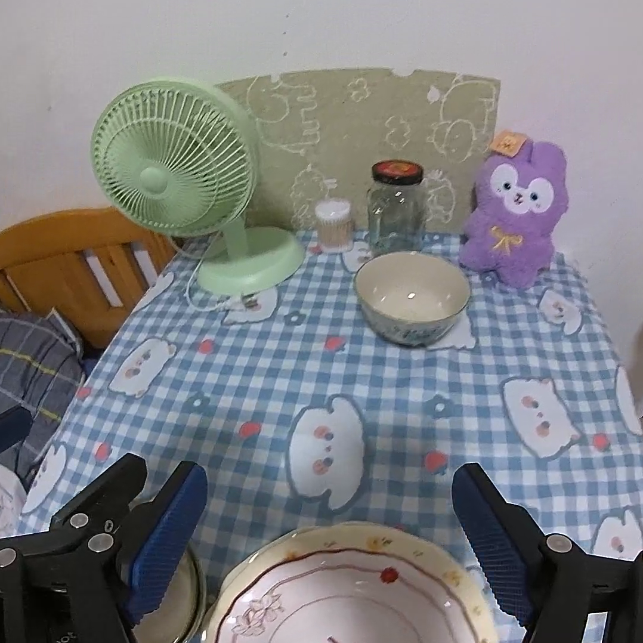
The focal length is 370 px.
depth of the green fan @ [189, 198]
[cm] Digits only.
35.5
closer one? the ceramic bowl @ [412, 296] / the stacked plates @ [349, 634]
stacked plates
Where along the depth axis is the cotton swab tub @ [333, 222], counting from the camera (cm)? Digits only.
51.2
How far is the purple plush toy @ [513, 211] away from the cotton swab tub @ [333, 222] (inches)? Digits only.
10.2
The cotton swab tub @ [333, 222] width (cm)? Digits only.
5.4
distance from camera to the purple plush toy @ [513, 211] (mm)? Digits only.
413
